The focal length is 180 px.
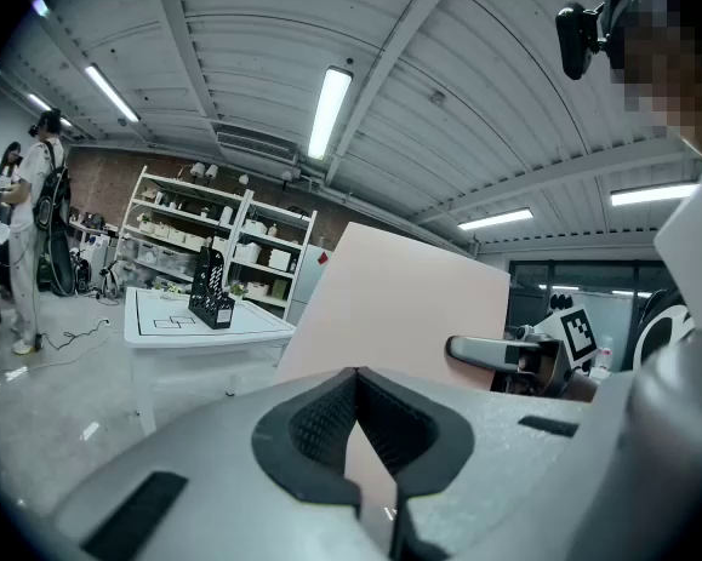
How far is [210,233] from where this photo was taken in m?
2.681

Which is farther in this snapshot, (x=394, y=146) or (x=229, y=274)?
(x=229, y=274)

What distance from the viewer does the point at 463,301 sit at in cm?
20.1

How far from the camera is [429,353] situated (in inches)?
7.34

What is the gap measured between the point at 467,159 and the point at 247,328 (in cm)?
278.8

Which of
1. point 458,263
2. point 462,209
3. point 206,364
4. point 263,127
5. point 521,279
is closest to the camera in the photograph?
point 458,263

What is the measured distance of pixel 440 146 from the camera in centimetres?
176.5

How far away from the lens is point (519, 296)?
135.49 inches

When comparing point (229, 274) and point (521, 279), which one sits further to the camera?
point (521, 279)

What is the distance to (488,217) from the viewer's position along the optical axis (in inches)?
89.78

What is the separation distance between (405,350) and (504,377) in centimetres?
13.4

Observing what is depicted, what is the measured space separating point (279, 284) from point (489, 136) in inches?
131.71

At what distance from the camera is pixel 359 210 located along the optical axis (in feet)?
10.855

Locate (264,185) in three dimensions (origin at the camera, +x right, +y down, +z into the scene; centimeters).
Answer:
(-158.8, -174.2, 298.2)

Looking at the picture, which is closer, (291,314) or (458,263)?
(458,263)

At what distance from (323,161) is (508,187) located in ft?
9.161

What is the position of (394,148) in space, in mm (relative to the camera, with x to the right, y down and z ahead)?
(569, -1739, 2064)

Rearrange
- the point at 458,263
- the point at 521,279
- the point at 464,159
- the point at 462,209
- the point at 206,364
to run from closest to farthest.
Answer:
the point at 458,263 < the point at 206,364 < the point at 464,159 < the point at 462,209 < the point at 521,279

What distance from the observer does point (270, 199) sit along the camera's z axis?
303.7cm

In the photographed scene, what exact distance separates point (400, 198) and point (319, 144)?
2003 millimetres

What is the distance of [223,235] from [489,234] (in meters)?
5.303

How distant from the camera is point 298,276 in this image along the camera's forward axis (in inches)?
104.46

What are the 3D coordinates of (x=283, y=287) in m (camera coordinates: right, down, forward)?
(-1.077, 0.116, 2.810)
